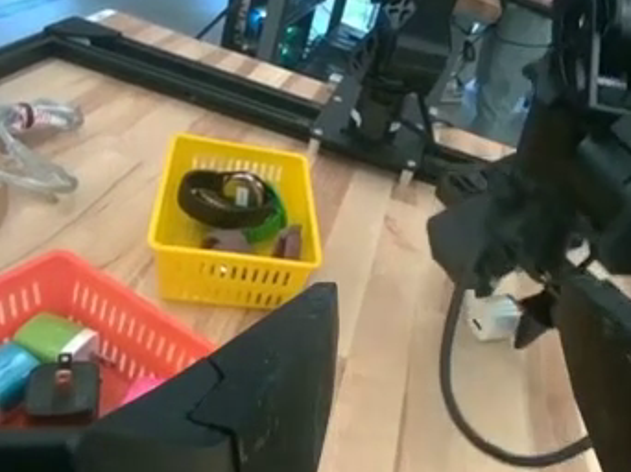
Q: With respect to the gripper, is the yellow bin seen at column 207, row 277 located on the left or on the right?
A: left
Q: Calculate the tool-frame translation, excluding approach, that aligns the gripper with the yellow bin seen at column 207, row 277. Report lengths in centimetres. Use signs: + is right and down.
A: -14, 13
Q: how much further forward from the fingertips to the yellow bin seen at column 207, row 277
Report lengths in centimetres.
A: 26
